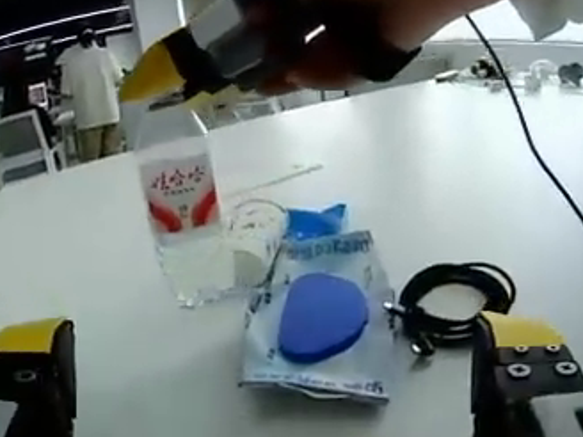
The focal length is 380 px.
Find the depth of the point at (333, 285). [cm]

Approximately 35.8 cm.

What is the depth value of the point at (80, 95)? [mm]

It's about 2427 mm away.

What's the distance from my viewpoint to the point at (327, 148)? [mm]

Depth: 823 mm.

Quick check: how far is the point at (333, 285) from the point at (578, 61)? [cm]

My estimate is 243.4 cm.

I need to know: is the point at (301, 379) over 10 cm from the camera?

yes

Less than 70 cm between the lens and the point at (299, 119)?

no

